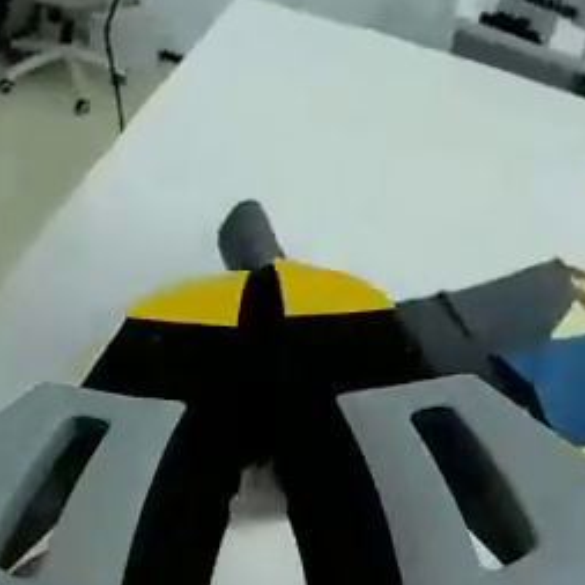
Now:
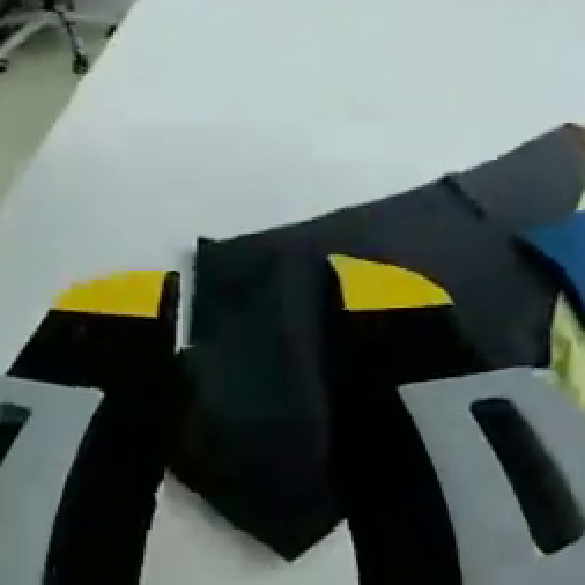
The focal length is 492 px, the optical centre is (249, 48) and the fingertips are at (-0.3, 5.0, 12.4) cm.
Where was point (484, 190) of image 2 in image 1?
[471, 310]
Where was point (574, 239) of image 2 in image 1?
[545, 363]
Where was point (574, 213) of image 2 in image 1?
[548, 340]
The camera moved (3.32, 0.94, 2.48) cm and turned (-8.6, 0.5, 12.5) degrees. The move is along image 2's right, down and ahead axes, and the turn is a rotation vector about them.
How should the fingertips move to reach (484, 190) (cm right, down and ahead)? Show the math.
Same point in image 1: (471, 310)
Lens distortion: too large to triangulate
Depth by eye ≈ 27.4 cm
Right of the camera ≈ 14.7 cm
Down from the camera ≈ 8.9 cm
From the fingertips = (right, down, depth) − fingertips = (14.7, 8.9, 27.4) − (-0.3, 5.0, 12.4) = (15.0, 3.9, 15.0) cm
Would closing now pinch that exact spot? no
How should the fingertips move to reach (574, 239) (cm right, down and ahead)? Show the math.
Same point in image 1: (545, 363)
Lens distortion: too large to triangulate
Depth by eye ≈ 22.0 cm
Right of the camera ≈ 18.5 cm
Down from the camera ≈ 10.9 cm
From the fingertips = (right, down, depth) − fingertips = (18.5, 10.9, 22.0) − (-0.3, 5.0, 12.4) = (18.8, 5.9, 9.6) cm
Would closing now pinch that exact spot? no
